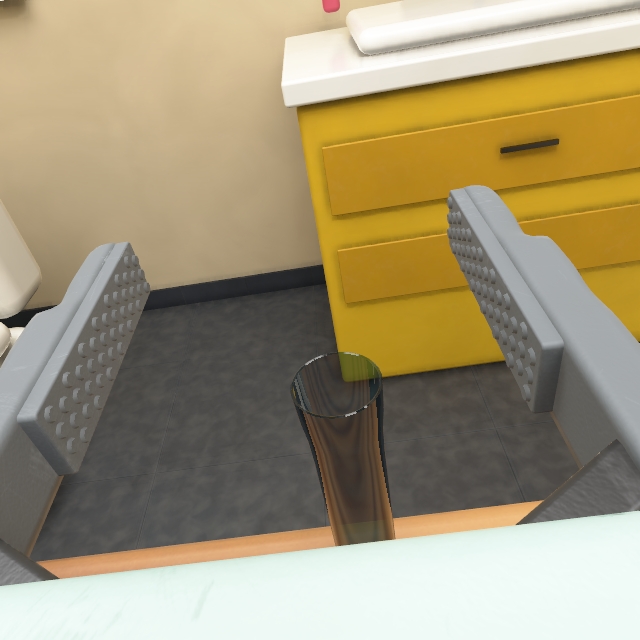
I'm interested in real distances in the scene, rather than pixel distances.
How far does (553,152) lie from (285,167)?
0.867 metres

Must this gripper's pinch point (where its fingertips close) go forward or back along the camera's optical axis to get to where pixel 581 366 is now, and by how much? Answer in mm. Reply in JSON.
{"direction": "back", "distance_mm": 60}

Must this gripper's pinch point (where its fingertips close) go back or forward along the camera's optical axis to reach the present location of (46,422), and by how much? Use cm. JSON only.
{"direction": "back", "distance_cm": 4.7}

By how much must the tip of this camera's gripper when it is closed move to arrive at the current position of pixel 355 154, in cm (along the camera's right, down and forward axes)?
(8.3, -33.2, 95.4)

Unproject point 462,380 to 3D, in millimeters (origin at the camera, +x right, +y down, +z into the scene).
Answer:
(406, 173, 1457)

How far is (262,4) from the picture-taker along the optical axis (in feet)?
4.633

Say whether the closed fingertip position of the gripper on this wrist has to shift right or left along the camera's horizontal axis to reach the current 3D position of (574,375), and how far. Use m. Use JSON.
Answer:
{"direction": "right", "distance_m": 0.045}

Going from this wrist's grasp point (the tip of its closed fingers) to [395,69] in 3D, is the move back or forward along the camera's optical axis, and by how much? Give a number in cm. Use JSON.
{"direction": "forward", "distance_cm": 84.9}

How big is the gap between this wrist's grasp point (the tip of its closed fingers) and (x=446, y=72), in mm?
1003

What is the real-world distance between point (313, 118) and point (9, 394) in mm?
1054

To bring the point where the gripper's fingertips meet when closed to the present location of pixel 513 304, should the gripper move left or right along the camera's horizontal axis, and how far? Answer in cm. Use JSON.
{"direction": "right", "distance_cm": 4.1}

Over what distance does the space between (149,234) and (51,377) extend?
1844mm

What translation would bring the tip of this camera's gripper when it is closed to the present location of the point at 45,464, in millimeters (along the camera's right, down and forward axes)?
(-41, 45, -44)

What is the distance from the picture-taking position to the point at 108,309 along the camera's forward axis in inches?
4.48

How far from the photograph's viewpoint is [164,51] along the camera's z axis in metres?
1.472

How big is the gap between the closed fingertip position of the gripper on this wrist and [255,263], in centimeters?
180.1

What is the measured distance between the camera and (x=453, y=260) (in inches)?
49.42

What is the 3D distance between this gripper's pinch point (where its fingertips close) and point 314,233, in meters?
1.735

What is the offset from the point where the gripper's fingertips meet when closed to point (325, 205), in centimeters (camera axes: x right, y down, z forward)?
(2.0, -24.1, 103.4)

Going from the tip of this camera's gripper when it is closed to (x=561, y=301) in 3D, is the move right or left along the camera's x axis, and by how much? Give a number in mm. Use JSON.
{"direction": "right", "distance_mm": 47}
